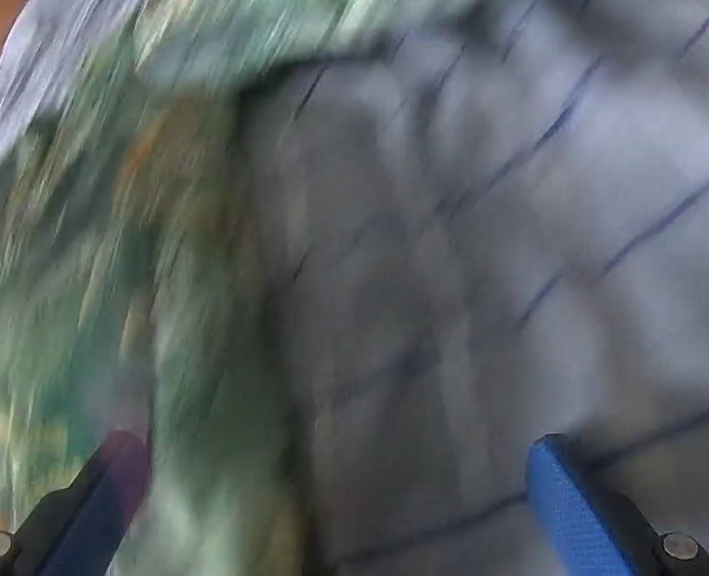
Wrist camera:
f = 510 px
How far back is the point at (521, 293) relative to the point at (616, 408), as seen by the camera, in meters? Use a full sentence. How much farther the point at (521, 293) is than the point at (616, 408) from the camera: 0.027 m.
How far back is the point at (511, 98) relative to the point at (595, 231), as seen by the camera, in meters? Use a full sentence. How much farther the point at (511, 98) is than the point at (595, 231) from the camera: 0.028 m.
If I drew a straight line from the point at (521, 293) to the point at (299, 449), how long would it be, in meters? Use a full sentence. The distance from the point at (521, 293) to the point at (299, 449) is 0.083 m.
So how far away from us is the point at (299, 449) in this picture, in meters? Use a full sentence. From the lens, the point at (299, 449) is about 0.156 m away.
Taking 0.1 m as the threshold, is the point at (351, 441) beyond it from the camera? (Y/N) Y
